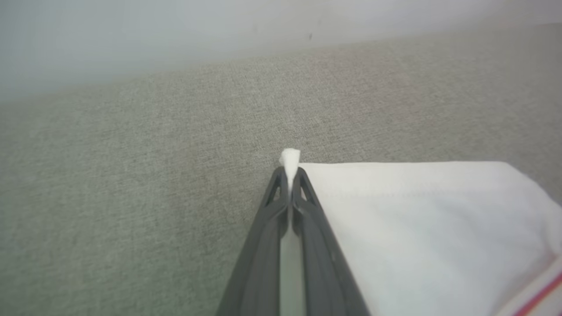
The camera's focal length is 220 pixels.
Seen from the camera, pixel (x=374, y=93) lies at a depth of 0.14 m.
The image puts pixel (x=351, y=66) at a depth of 0.16 m.
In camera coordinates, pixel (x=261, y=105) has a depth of 0.13 m.
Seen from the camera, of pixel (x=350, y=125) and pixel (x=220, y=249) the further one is pixel (x=350, y=125).
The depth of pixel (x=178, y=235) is 0.09 m.
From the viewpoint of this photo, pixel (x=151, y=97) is 0.14 m away.
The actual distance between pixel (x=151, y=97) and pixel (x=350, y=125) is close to 0.13 m.
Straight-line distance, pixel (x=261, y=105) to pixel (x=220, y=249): 0.09 m.
